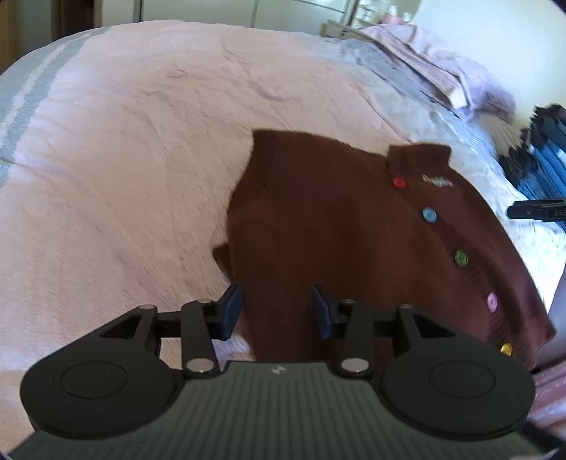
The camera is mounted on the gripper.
Input: Does the camera see the spot at pixel (478, 97) from a shorter distance than the spot at pixel (301, 411)? Return a boolean.
Output: false
Input: Does the camera see the spot at pixel (247, 106) from a shorter distance than the spot at pixel (133, 299)? Return a boolean.
Output: false
Input: Does the camera see the spot at pixel (73, 277) from a shorter distance than the spot at pixel (105, 215)? Return a boolean.
Output: true
Input: distance the spot at pixel (169, 237) and the spot at pixel (301, 411)
Output: approx 19.2 centimeters
Input: How far from the camera would you say the spot at pixel (169, 237) is?
Output: Estimated at 20.8 centimeters.
Input: How distant is the spot at pixel (133, 299) from the spot at pixel (73, 277)?
Output: Estimated: 6.0 centimeters.
Input: how far between the spot at pixel (105, 215) and the spot at pixel (478, 97)
Output: My estimate is 114.9 centimeters.
